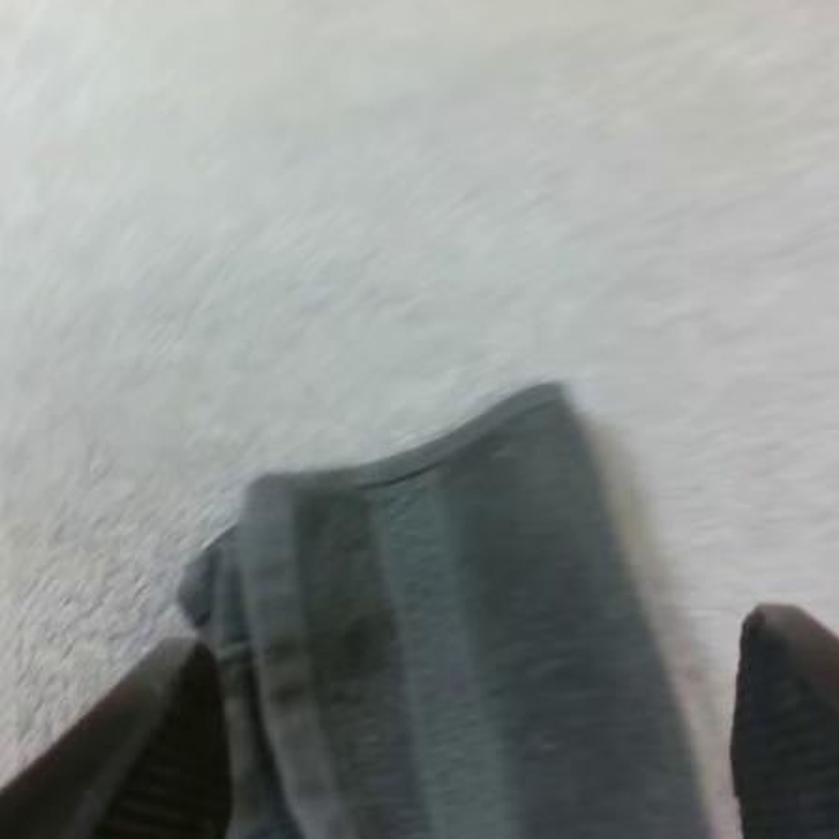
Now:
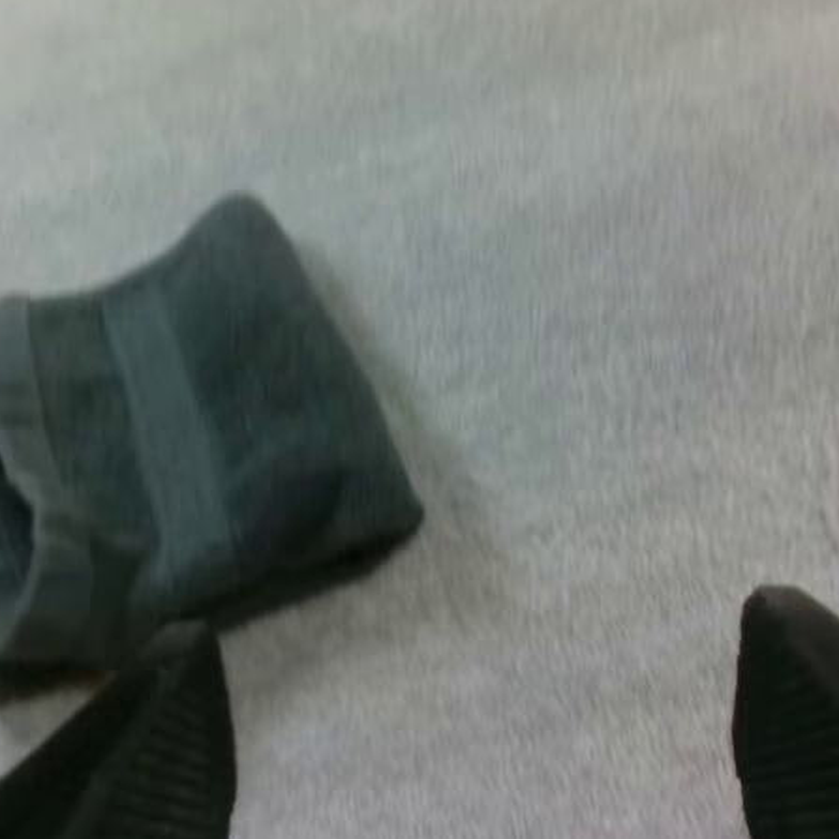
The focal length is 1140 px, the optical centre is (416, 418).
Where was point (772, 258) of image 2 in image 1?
out of view
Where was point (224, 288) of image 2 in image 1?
[521, 530]
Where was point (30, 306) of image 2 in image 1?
[294, 496]
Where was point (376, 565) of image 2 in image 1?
out of view
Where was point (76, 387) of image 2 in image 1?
[347, 631]
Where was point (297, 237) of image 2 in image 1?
[594, 410]
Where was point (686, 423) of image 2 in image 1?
out of view
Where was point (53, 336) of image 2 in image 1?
[319, 546]
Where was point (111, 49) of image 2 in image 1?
[365, 12]
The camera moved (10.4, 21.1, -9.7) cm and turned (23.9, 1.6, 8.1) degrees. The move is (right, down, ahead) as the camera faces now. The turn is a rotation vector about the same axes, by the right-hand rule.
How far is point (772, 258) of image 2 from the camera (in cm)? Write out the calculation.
Same point in image 1: out of view, so can't triangulate
Estimated depth ~ 39.9 cm
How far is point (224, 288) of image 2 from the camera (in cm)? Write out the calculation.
Same point in image 1: (521, 530)
Lens distortion: small
With the camera's turn undone = (521, 530) rotated by (-23.9, -1.6, -8.1) degrees = (555, 1043)
Parallax in y = 1043 - 288 = 755 px
Pixels from centre = 1043 - 418 = 625 px
Depth = (focal length * move down - pixels from centre * move ahead) / parallax = (1140 * 21.1 - 625 * (-9.7)) / 755 = (24054 - (-6062.5)) / 755 = 30116.5 / 755 = 39.9 cm
